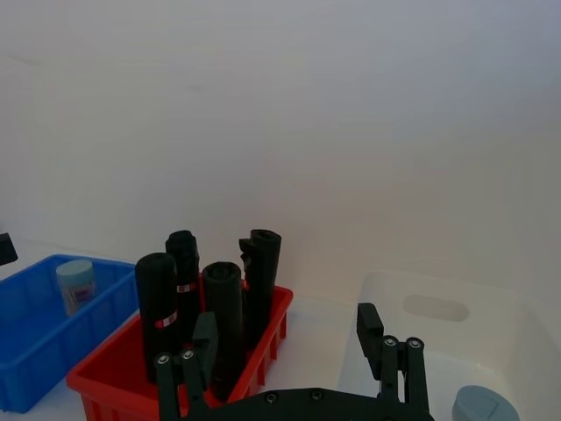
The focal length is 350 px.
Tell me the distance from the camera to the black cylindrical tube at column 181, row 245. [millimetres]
451 mm
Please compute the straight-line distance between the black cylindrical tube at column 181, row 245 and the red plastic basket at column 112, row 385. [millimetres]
179 mm
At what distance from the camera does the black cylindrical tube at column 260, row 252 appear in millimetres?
445 mm
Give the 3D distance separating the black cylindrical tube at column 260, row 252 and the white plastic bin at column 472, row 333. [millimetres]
302 mm
